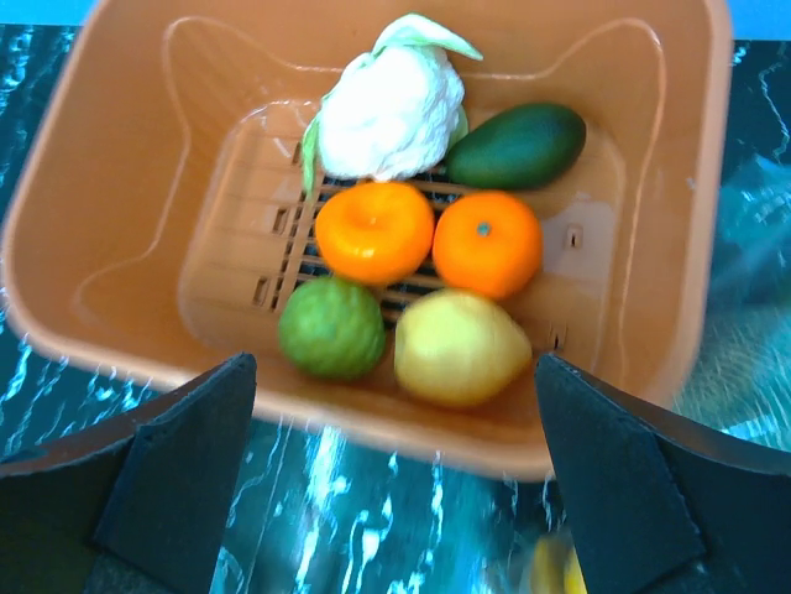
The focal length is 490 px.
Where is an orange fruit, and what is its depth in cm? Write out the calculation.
Pixel: (487, 253)
Edge pixels: (436, 225), (540, 259)
Size in pixels = √((540 - 436)² + (259 - 225)²) = 109 px
Physical size ≈ 7.2 cm
Depth = focal length × physical size / size in pixels = 490 × 7.2 / 109 = 32.4 cm
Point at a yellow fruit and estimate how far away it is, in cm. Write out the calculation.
Pixel: (462, 349)
Edge pixels: (411, 306), (497, 393)
Size in pixels = √((497 - 411)² + (393 - 306)²) = 122 px
Physical size ≈ 7.7 cm
Depth = focal length × physical size / size in pixels = 490 × 7.7 / 122 = 30.9 cm
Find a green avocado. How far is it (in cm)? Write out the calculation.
Pixel: (532, 142)
Edge pixels: (456, 182), (583, 119)
Size in pixels = √((583 - 456)² + (182 - 119)²) = 142 px
Physical size ≈ 9.6 cm
Depth = focal length × physical size / size in pixels = 490 × 9.6 / 142 = 33.1 cm
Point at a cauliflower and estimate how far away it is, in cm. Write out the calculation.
Pixel: (386, 124)
Edge pixels: (336, 177), (459, 39)
Size in pixels = √((459 - 336)² + (177 - 39)²) = 185 px
Physical size ≈ 12.4 cm
Depth = focal length × physical size / size in pixels = 490 × 12.4 / 185 = 32.8 cm
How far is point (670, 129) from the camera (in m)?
0.26
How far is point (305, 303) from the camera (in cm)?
31.7
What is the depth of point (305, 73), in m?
0.40
